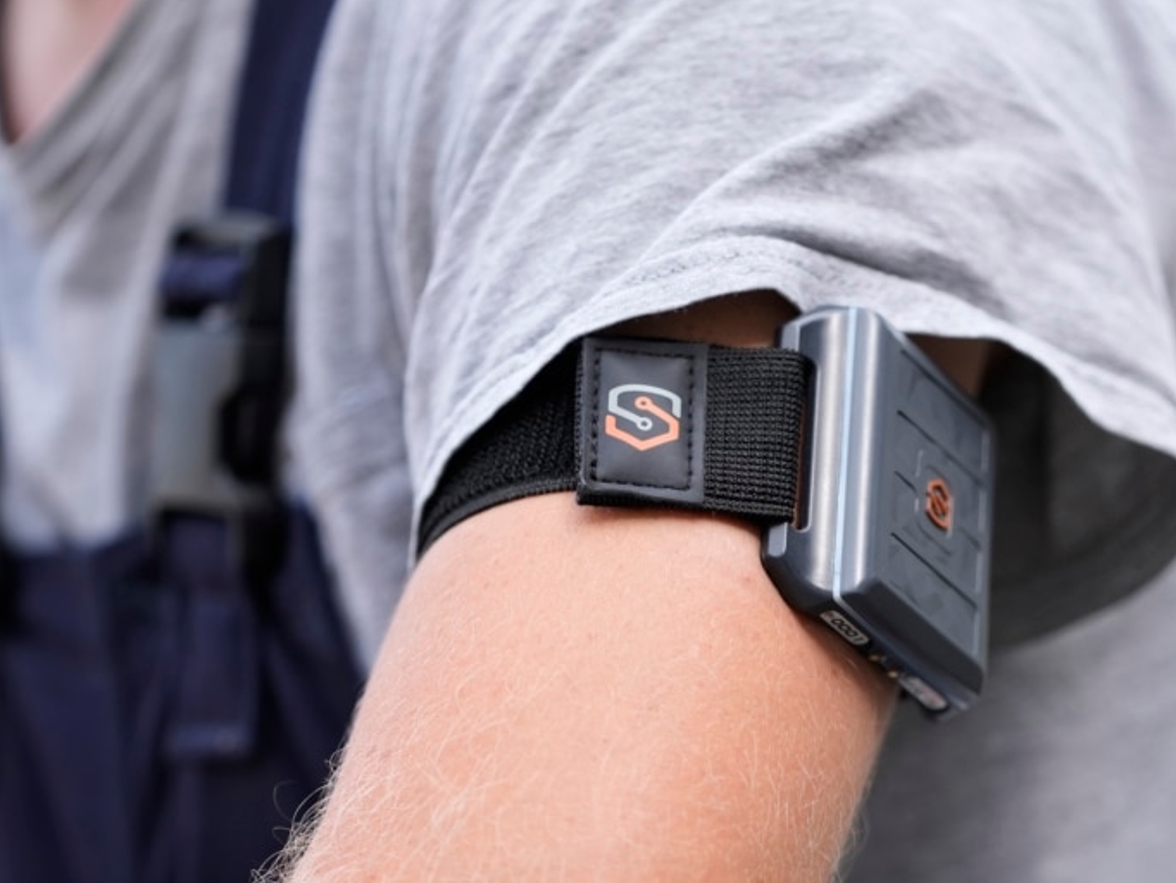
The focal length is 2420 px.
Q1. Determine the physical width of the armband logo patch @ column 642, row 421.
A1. 2.5 centimetres or so.

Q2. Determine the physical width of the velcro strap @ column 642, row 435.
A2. 3.4 centimetres or so.

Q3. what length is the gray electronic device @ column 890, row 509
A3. I'd guess 8.5 centimetres.

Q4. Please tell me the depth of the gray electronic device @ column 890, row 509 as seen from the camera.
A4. Around 50.2 centimetres.

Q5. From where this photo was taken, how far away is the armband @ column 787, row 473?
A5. Roughly 49.7 centimetres from the viewpoint.

